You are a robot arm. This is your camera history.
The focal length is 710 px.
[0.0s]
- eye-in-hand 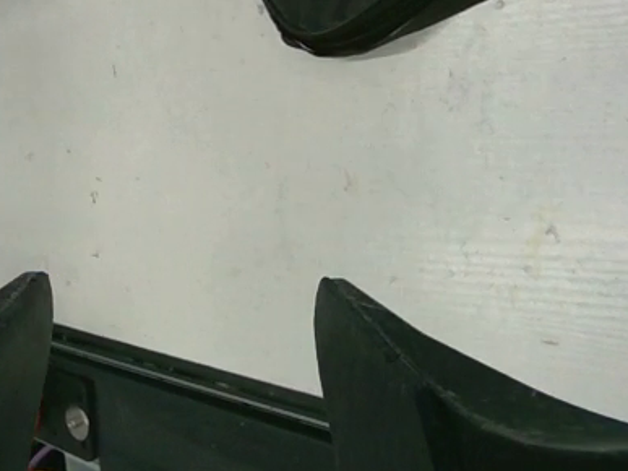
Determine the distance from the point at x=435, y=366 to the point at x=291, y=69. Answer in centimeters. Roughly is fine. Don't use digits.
Thirty-one centimetres

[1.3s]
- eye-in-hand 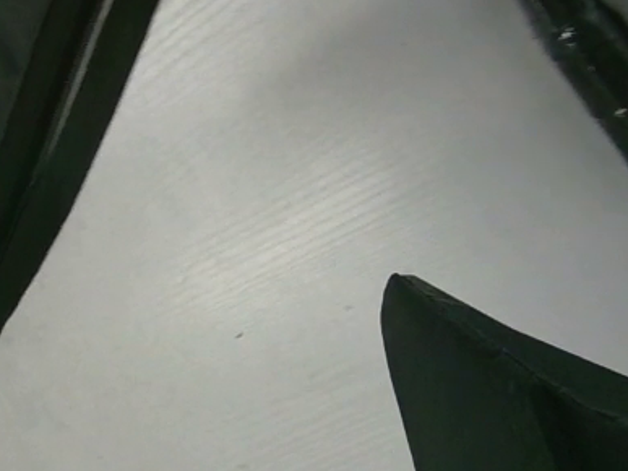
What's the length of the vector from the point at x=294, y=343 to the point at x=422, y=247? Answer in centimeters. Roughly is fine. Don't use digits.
Seven centimetres

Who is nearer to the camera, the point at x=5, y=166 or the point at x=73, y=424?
The point at x=5, y=166

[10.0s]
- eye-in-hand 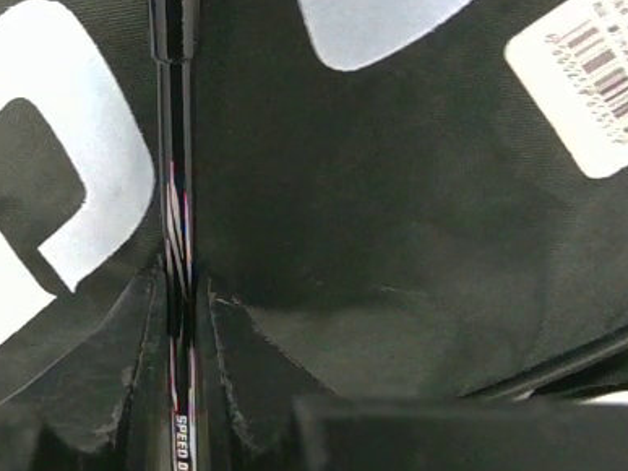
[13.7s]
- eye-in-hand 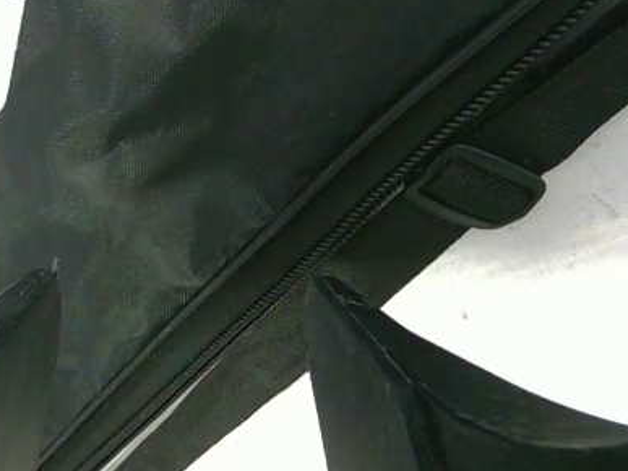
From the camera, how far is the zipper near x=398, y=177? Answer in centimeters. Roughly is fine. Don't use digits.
Fourteen centimetres

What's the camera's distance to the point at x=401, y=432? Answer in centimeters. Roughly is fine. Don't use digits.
Nine centimetres

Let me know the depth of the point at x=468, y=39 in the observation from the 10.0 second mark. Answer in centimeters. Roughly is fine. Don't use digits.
Fourteen centimetres

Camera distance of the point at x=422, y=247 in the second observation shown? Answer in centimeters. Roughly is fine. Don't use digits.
Twenty-nine centimetres

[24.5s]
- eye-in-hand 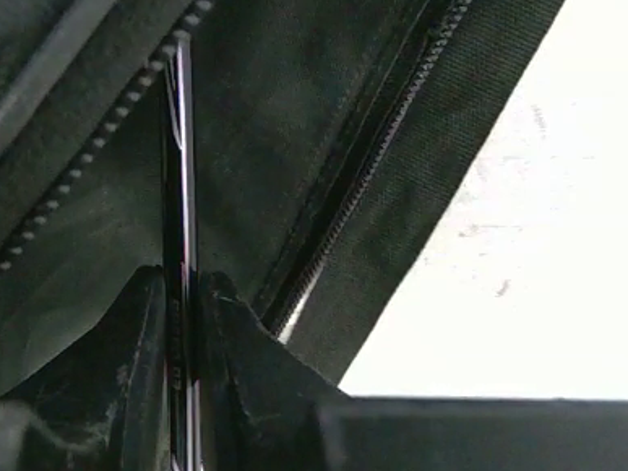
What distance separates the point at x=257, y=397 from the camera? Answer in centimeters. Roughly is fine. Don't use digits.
Eight centimetres

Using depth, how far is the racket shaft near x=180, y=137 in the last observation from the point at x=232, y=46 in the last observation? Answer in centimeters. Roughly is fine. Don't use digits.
Two centimetres

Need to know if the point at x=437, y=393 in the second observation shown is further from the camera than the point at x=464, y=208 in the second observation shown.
No

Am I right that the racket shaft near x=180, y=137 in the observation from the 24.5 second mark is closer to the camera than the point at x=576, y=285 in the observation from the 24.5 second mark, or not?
Yes

